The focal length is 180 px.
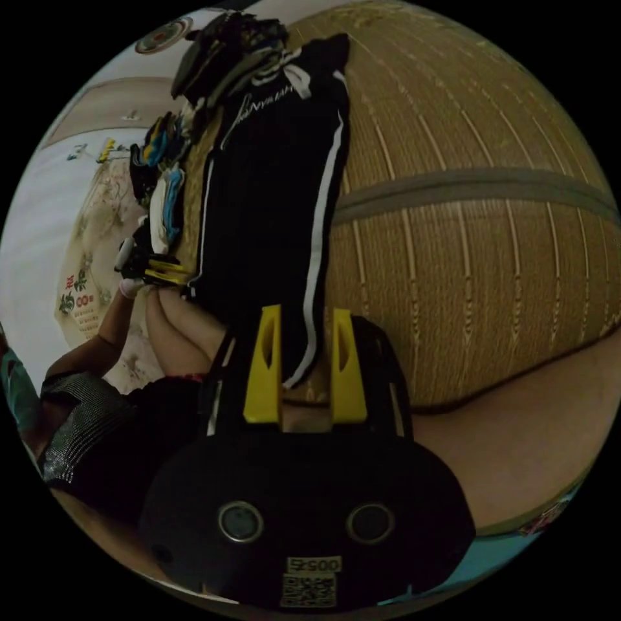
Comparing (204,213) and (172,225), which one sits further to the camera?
(172,225)

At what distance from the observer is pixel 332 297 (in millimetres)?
273

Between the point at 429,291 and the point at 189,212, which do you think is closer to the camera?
the point at 429,291

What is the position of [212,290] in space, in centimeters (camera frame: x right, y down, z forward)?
(-30.1, -8.6, 53.7)

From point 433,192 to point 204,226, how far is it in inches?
25.03

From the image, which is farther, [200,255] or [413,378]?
[200,255]

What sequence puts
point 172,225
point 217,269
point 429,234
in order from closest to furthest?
point 429,234
point 217,269
point 172,225

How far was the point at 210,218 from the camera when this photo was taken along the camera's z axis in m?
0.486

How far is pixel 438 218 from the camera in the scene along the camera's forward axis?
0.154m

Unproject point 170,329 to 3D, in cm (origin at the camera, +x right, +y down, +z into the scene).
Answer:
(-48.8, 4.5, 54.9)

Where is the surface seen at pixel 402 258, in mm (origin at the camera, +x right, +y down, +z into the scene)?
(115, -70, 194)

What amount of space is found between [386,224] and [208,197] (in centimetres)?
58.8

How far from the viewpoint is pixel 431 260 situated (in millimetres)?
172

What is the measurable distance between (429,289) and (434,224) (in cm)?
7.6

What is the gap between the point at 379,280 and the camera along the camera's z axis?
221 mm

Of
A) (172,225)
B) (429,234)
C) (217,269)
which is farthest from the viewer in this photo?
(172,225)

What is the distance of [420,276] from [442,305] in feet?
0.139

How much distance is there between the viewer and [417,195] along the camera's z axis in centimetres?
16.1

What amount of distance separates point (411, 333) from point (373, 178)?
20.6cm

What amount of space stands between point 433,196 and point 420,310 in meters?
0.136

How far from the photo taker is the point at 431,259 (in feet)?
0.564

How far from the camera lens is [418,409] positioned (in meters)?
0.215

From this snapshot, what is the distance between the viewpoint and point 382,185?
0.184m
